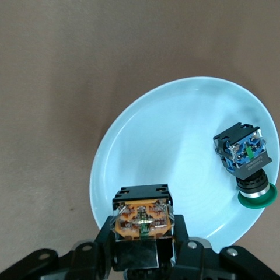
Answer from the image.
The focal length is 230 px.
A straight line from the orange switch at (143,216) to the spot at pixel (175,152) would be 3.1 in long.
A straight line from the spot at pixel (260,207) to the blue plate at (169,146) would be 4.1 in long.
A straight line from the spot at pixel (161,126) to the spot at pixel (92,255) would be 4.5 in long.
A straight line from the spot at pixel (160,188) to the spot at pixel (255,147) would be 3.8 in long.
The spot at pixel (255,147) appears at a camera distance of 7.4 in.
